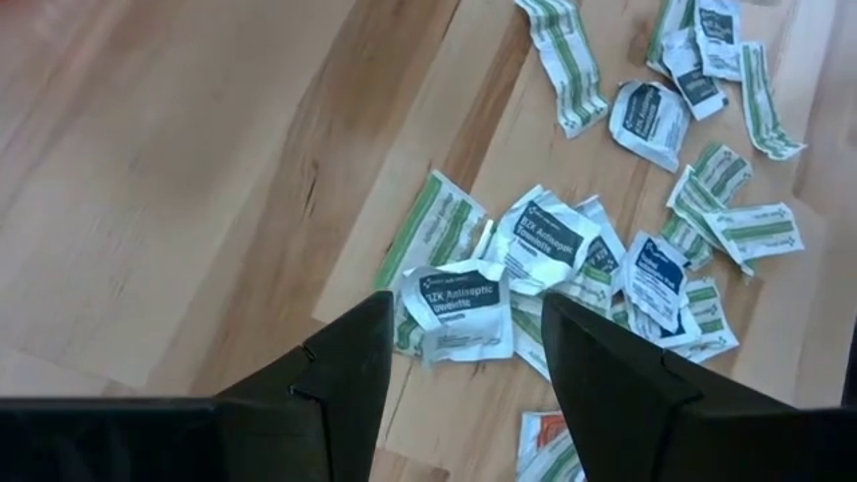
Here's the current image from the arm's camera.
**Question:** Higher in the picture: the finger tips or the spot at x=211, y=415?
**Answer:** the finger tips

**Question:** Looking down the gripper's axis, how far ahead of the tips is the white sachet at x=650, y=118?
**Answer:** about 168 millimeters

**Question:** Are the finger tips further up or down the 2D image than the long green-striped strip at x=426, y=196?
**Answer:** down

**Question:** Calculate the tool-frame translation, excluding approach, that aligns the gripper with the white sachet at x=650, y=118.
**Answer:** right 118 millimeters and up 39 millimeters

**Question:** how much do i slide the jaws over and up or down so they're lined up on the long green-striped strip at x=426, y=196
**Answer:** left 13 millimeters and up 8 millimeters

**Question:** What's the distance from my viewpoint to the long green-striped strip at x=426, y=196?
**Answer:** about 201 millimeters

